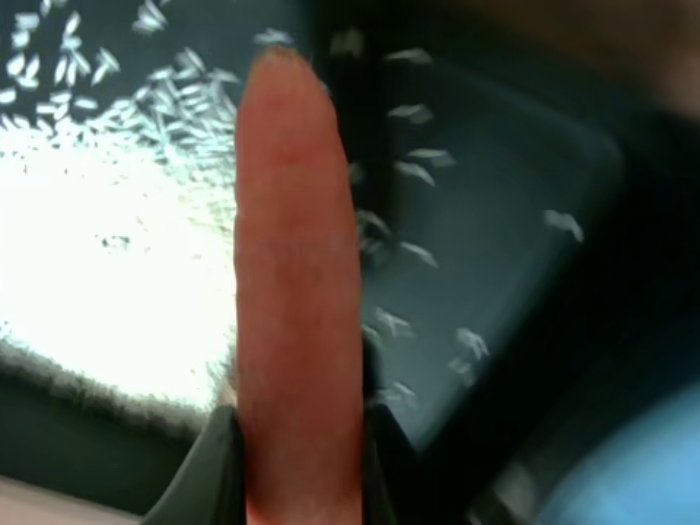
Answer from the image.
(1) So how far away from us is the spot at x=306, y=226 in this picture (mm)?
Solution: approx. 84 millimetres
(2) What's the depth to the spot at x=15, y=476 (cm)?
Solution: approx. 16.2 centimetres
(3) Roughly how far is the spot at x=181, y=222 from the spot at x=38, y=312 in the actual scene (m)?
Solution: approx. 0.072 metres
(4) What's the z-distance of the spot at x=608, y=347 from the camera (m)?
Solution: approx. 0.179 metres
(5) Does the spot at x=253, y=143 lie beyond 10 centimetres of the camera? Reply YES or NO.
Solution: NO
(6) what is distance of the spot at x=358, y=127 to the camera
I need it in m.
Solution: approx. 0.140 metres
